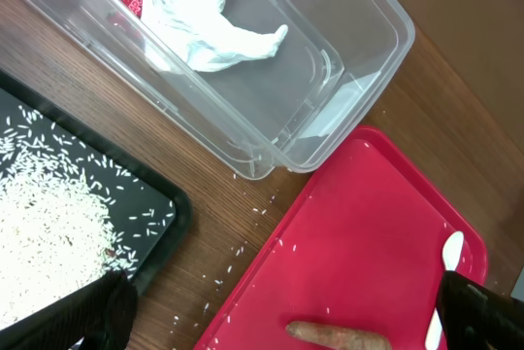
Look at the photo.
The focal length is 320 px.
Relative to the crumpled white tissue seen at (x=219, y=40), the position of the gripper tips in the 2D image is lower.
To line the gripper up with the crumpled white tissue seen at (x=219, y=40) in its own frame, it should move 6.6 centimeters to the left and 5.6 centimeters up.
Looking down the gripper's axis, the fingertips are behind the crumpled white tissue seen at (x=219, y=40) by 26.0 centimeters.
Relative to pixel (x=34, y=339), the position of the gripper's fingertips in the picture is higher.
